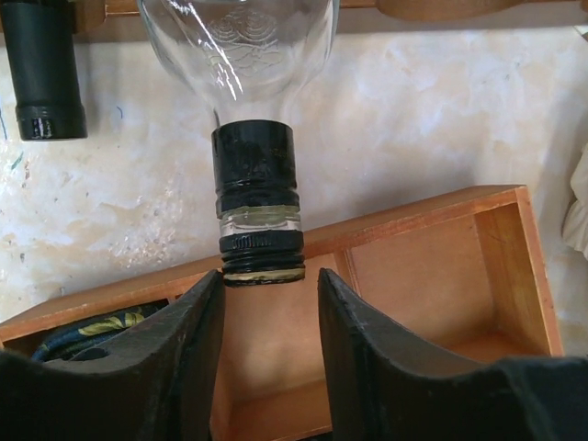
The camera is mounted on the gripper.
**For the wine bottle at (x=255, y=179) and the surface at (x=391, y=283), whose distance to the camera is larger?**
The surface at (x=391, y=283) lies farther out.

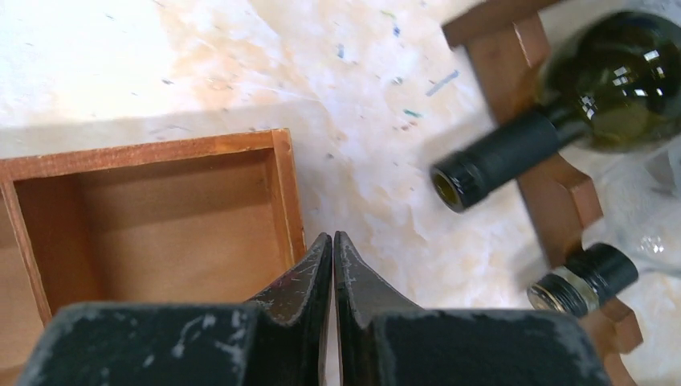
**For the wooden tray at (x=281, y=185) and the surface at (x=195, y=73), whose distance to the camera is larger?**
The surface at (x=195, y=73) lies farther out.

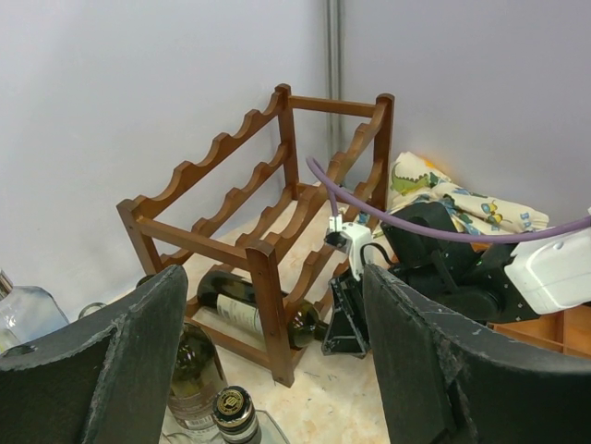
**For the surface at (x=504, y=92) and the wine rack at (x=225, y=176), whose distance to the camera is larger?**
The wine rack at (x=225, y=176) lies farther out.

